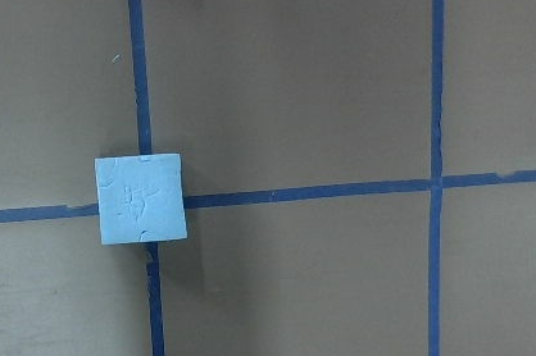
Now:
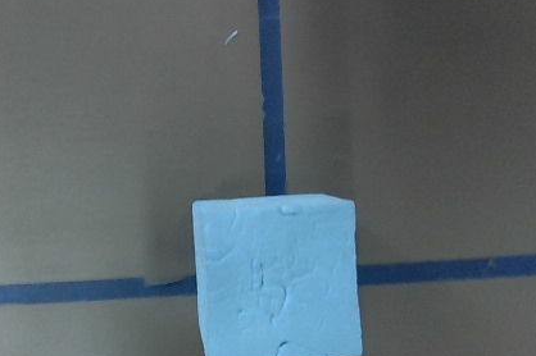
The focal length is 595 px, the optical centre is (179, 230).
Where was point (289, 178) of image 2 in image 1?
[153, 144]
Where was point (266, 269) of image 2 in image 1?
[133, 191]
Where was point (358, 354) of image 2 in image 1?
[184, 236]
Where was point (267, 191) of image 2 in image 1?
[140, 152]
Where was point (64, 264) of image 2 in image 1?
[16, 197]
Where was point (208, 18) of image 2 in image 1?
[101, 46]
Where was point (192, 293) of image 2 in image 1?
[97, 213]
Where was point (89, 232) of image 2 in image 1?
[31, 177]
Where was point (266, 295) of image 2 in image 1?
[133, 205]
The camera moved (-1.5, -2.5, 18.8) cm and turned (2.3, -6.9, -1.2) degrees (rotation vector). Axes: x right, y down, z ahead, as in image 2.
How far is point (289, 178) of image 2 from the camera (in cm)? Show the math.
In image 1: (153, 144)
Lens distortion: small
With the camera's turn undone = (153, 144) rotated by (-2.3, 6.9, 1.2) degrees = (226, 168)
Disparity in x = 226 − 289 = -63 px
Pixels from centre = 226 − 179 = 47 px
Depth = (focal length × move right − pixels from centre × move ahead) ÷ disparity = (595 × (-1.5) − 47 × 18.8) ÷ (-63) = (-892.5 − 883.6) ÷ (-63) = -1776.1 ÷ (-63) = 28.2 cm
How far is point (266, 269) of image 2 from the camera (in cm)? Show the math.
In image 1: (133, 191)
Lens distortion: small
With the camera's turn undone = (133, 191) rotated by (-2.3, 6.9, 1.2) degrees = (205, 215)
Disparity in x = 205 − 266 = -61 px
Pixels from centre = 205 − 179 = 26 px
Depth = (focal length × move right − pixels from centre × move ahead) ÷ disparity = (595 × (-1.5) − 26 × 18.8) ÷ (-61) = (-892.5 − 488.8) ÷ (-61) = -1381.3 ÷ (-61) = 22.6 cm
